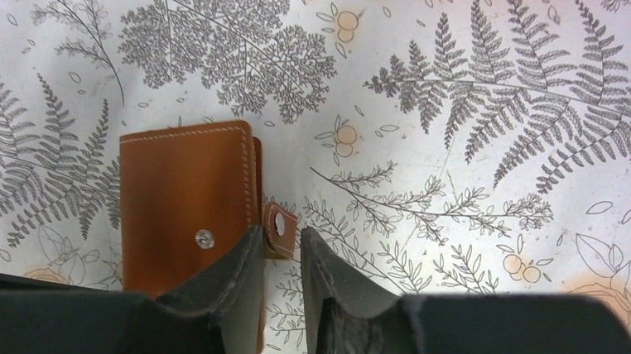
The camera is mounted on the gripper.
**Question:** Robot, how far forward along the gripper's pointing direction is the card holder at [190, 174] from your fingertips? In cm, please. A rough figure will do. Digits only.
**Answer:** 3

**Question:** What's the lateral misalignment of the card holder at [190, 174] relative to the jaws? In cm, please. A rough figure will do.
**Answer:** left: 4

